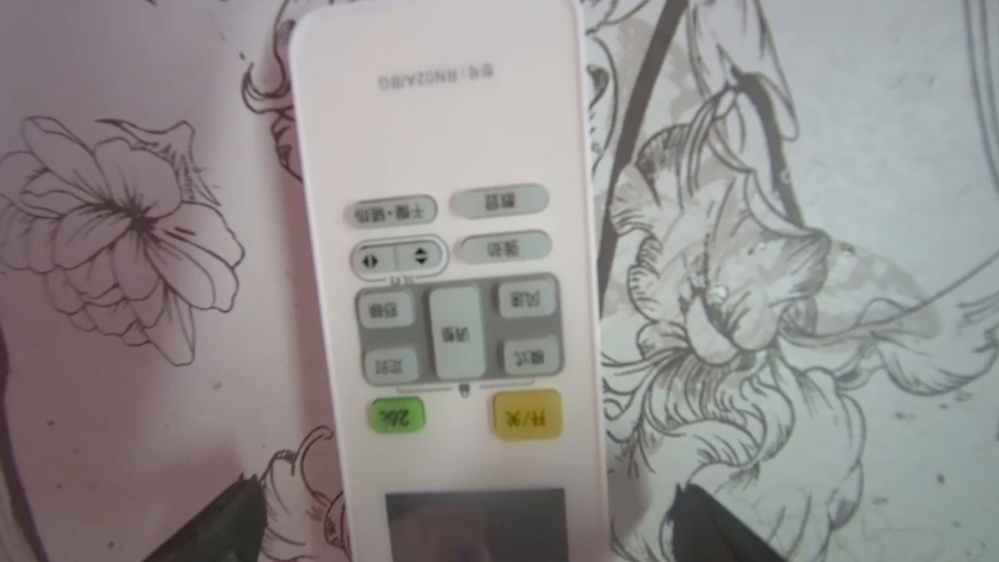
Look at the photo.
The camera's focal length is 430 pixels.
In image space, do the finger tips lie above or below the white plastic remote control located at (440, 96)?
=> below
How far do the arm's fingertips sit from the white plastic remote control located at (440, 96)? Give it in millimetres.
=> 81
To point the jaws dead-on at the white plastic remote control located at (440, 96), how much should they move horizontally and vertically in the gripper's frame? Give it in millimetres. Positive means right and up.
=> (-3, 78)
